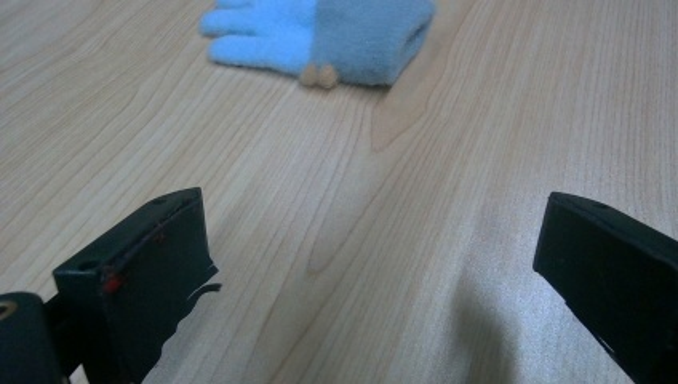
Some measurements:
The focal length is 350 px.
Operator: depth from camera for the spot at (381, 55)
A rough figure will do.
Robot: Roughly 16 cm.
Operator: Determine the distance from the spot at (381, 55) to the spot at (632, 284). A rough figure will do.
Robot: That's roughly 13 cm.
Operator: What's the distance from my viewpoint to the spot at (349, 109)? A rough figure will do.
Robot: The spot at (349, 109) sits about 16 cm away.
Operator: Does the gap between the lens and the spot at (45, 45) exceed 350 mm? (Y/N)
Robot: N
